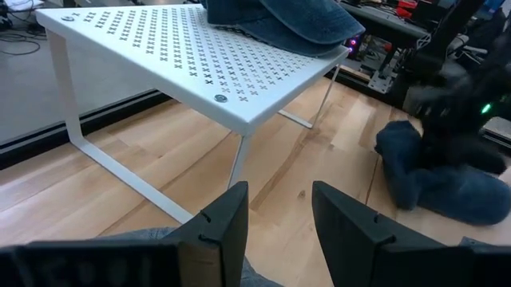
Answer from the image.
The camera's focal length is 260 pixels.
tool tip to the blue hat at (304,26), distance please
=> 25.3 centimeters
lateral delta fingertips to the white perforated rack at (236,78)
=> Left by 2.8 centimeters
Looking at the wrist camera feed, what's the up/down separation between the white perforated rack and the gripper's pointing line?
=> Up by 3.5 centimeters
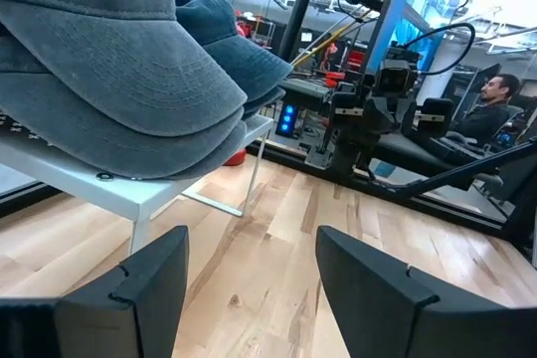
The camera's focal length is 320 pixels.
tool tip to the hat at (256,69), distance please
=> 28.3 centimeters
